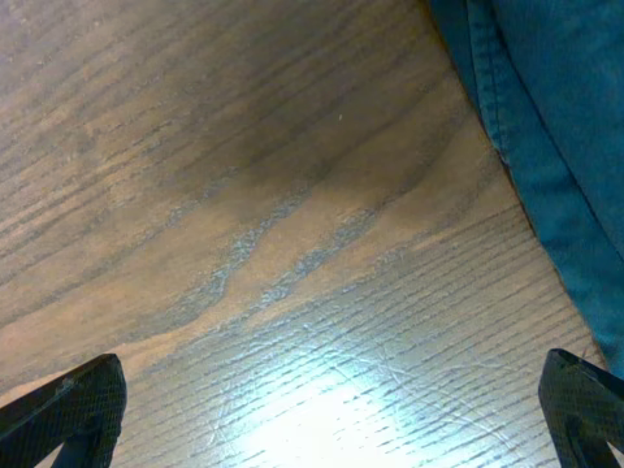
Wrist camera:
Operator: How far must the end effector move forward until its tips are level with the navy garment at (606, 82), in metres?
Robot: 0.092 m
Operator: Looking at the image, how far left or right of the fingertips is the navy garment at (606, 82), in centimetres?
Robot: right by 10.2 cm
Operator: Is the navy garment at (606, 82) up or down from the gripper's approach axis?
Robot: up
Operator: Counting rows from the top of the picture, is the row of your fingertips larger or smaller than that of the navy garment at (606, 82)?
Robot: larger
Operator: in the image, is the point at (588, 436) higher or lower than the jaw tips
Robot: lower
